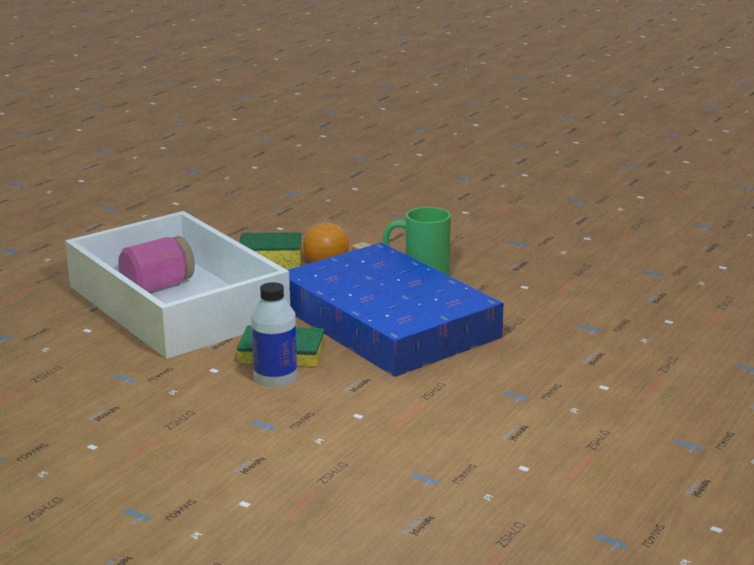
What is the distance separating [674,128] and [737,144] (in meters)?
0.148

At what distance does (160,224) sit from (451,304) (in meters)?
0.515

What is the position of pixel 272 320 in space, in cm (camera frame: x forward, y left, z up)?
(164.5, 13.1, -4.8)

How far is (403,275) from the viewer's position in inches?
73.60

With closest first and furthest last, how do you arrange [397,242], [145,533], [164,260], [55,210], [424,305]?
[145,533], [424,305], [164,260], [397,242], [55,210]

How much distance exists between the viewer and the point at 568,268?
79.63 inches

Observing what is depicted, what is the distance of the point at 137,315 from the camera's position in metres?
1.798

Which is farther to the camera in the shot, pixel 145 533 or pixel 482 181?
pixel 482 181

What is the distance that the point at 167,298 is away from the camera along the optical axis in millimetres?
1926

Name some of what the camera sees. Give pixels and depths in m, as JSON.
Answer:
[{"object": "bottle", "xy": [274, 338], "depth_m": 1.652}, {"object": "jar", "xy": [157, 263], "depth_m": 1.912}]

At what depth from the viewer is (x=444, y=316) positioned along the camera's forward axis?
68.65 inches

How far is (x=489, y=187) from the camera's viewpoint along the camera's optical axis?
2360 millimetres

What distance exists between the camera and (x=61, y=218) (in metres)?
2.237

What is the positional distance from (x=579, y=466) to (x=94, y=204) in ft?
3.720

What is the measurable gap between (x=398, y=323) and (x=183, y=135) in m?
1.080

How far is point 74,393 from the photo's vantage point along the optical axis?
1.668 m

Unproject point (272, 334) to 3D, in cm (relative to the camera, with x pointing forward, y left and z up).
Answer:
(164.9, 13.2, -6.6)

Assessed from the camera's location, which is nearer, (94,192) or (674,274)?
(674,274)
